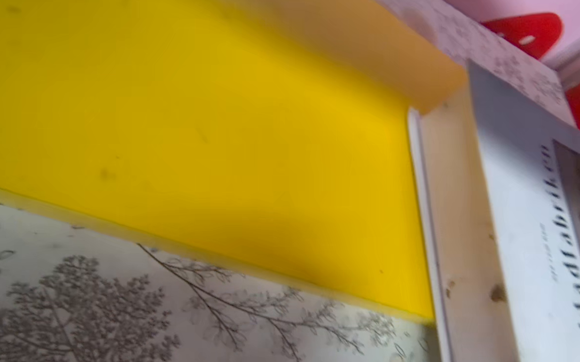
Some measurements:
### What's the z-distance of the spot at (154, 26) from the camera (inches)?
6.2 in

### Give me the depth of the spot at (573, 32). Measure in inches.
16.5 in

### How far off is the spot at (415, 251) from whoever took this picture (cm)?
16.8 cm

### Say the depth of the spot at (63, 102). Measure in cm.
12.7 cm

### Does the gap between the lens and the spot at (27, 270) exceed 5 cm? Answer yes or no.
Yes

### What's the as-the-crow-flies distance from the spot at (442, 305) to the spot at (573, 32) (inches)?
17.9 in

